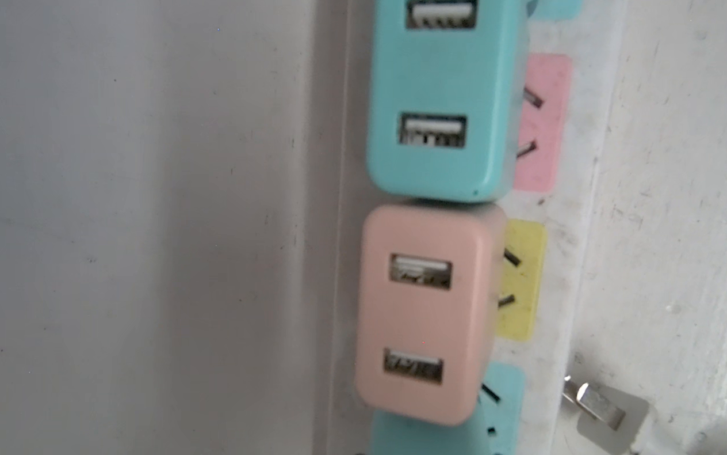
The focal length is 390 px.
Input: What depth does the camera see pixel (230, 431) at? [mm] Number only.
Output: 202
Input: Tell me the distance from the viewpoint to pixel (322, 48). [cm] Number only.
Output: 15.8
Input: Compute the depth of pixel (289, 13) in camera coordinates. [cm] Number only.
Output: 16.2
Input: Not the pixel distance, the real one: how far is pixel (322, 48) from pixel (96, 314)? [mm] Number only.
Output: 177
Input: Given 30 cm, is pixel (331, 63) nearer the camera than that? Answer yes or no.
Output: Yes.
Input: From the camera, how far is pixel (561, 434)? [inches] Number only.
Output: 5.4
